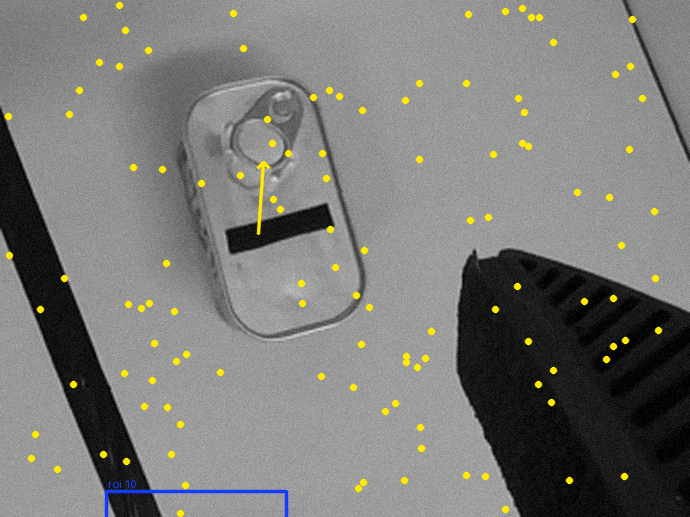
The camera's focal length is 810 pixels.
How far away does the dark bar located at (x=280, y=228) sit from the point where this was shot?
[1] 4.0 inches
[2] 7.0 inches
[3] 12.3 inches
3
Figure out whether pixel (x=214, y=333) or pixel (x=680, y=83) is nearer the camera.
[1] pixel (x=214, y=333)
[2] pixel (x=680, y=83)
1
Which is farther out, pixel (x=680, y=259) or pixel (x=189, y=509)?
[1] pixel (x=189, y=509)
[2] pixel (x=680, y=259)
2
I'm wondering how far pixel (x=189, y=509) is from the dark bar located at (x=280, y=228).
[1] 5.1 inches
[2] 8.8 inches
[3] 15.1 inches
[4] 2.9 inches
1
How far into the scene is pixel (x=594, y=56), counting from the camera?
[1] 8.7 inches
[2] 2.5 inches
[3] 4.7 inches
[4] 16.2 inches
4
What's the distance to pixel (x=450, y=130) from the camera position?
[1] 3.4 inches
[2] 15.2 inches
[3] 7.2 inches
2
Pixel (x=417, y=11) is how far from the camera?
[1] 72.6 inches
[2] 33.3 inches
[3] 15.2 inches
3
